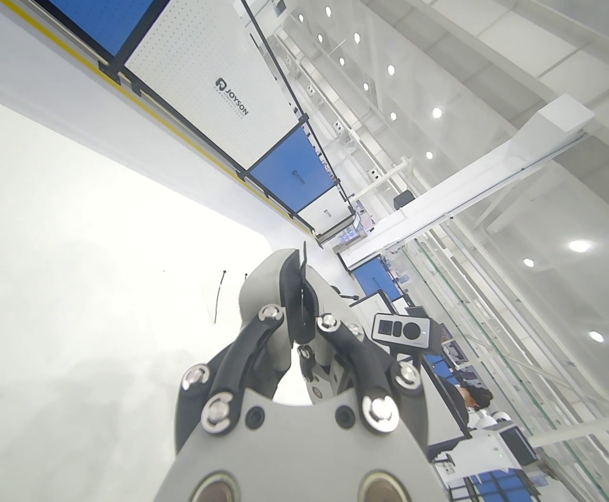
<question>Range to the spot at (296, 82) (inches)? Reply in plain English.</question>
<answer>The camera sees the spot at (296, 82) at a depth of 199.6 inches.</answer>
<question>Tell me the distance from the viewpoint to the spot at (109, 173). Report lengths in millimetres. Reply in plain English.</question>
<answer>From where the picture was taken, the spot at (109, 173) is about 340 millimetres away.</answer>
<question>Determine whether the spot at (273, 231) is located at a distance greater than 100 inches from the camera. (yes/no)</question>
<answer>no</answer>
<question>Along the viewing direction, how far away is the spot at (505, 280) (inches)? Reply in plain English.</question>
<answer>The range from the camera to the spot at (505, 280) is 149.9 inches.</answer>
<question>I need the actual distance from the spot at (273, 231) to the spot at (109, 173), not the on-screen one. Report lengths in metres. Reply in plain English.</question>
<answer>Straight-line distance, the spot at (273, 231) to the spot at (109, 173): 1.834 metres.</answer>
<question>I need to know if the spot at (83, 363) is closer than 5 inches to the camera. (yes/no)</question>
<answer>no</answer>
